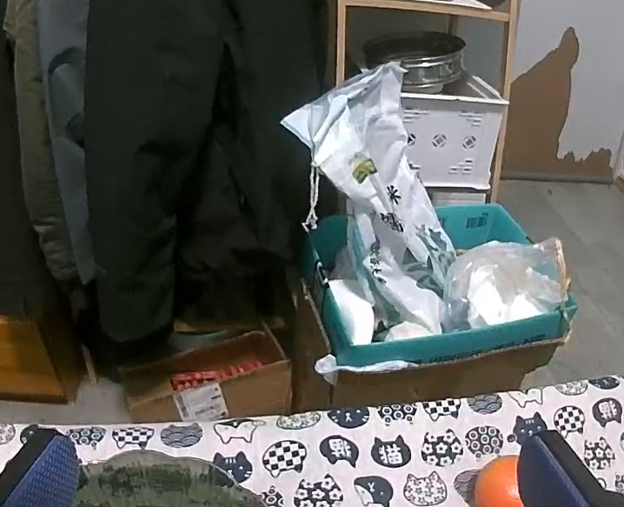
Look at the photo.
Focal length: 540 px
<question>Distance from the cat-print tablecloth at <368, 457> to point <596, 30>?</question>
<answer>Estimated: 175.9 cm.</answer>
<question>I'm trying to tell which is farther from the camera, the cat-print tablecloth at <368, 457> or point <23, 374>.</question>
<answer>Point <23, 374> is the farther one.</answer>
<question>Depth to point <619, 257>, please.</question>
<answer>About 149.6 cm from the camera.</answer>
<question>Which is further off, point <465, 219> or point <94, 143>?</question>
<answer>My answer is point <465, 219>.</answer>
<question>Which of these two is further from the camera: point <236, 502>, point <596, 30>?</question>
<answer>The farther one is point <596, 30>.</answer>
